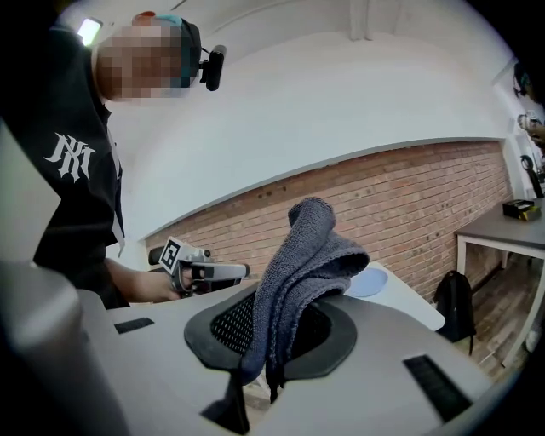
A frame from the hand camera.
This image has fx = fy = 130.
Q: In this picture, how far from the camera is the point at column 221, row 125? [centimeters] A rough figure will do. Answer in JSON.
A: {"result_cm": 92}
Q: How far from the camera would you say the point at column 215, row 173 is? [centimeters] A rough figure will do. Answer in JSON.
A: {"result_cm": 91}
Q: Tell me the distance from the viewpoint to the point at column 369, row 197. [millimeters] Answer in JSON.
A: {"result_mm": 732}
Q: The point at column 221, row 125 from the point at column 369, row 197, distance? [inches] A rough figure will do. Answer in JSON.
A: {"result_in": 50}
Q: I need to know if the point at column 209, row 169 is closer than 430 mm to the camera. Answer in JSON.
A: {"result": false}
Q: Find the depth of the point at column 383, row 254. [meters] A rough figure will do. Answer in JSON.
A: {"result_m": 0.69}
